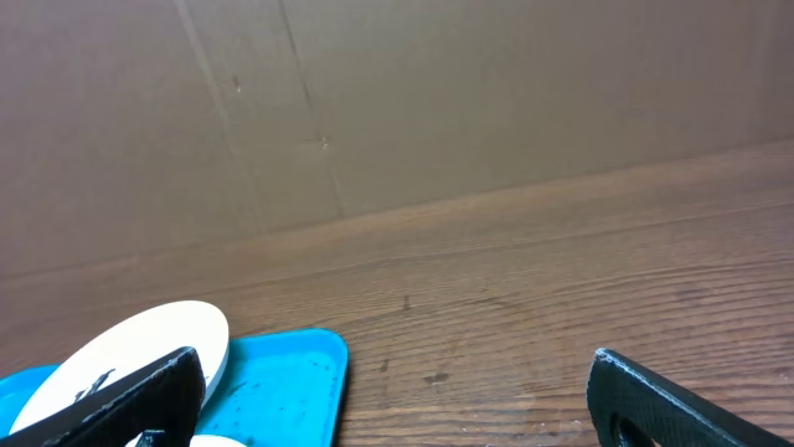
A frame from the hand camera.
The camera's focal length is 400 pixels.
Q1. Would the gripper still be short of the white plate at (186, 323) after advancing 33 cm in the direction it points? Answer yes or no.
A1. no

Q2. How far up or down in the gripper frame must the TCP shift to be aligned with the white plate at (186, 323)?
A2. down by 20.0 cm

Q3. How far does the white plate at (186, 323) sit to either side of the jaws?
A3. left by 21.9 cm

